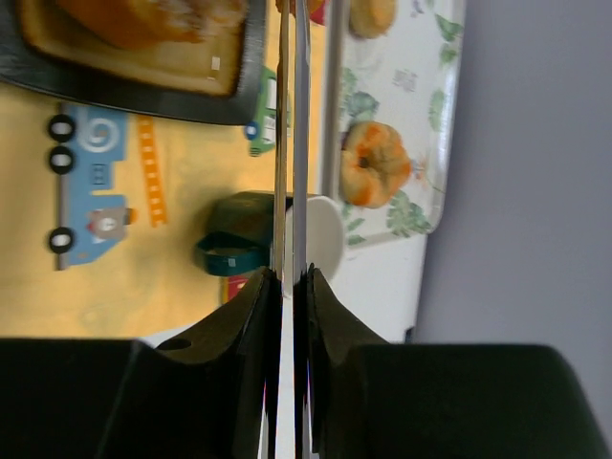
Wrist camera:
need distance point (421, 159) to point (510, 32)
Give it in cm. ~24.1 cm.
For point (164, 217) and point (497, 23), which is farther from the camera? Point (497, 23).
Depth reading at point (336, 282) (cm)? ~50.8 cm.
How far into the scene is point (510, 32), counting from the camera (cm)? ~58.7 cm.
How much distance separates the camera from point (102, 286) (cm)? ~28.6 cm.
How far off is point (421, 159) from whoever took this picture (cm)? ~61.2 cm.
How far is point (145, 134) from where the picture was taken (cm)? ~29.1 cm.
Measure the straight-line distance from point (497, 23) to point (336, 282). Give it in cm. ~49.6 cm.
